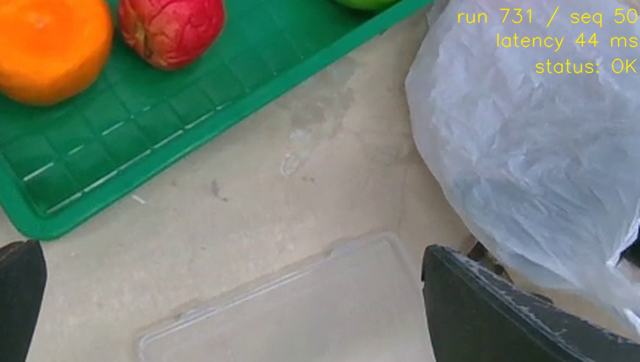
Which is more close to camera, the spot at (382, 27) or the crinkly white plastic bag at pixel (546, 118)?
the crinkly white plastic bag at pixel (546, 118)
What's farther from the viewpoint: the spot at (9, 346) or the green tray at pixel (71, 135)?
the green tray at pixel (71, 135)
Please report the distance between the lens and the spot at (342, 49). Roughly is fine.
17 inches
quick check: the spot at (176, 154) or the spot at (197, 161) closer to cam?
the spot at (176, 154)
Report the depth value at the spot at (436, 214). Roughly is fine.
20 inches
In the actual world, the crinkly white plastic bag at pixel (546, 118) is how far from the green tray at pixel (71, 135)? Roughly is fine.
12 inches
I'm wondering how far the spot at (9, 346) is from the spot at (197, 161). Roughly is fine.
12 inches
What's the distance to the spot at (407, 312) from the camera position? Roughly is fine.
19 inches
